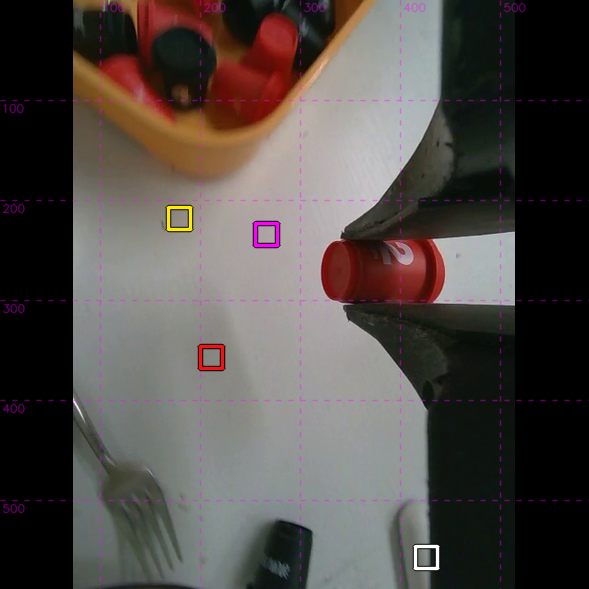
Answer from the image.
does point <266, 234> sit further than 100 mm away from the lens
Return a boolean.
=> true
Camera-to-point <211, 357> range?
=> 219 mm
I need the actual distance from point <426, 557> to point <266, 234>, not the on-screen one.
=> 232 mm
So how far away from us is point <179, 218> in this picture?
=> 226 mm
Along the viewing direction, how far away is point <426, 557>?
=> 227 mm
